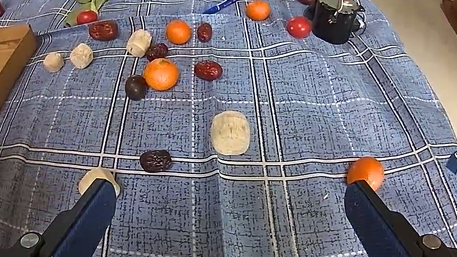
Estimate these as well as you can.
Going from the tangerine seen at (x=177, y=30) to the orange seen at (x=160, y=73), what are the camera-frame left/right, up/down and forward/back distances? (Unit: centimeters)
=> left 0.7; down 5.9; back 5.6
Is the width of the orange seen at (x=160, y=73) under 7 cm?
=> yes
